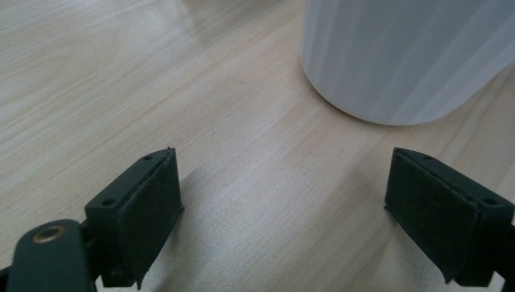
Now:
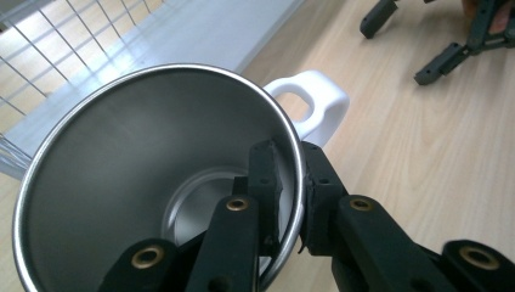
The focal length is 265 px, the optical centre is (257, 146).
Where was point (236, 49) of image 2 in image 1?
out of view
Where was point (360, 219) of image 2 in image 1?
on the gripper
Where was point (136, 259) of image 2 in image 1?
on the gripper
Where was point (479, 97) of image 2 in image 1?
out of view
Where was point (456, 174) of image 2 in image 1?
out of view
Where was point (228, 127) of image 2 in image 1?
out of view
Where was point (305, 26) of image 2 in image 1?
out of view
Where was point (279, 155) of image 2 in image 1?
moved
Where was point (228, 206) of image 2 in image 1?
on the gripper
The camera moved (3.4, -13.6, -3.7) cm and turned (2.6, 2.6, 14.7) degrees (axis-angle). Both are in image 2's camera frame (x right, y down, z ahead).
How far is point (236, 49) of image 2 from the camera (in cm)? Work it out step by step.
In image 1: out of view, so can't triangulate
Estimated depth ≈ 27.8 cm
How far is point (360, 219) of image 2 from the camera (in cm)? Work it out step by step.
In image 1: it moves with the camera, so can't triangulate
Estimated depth ≈ 6.4 cm
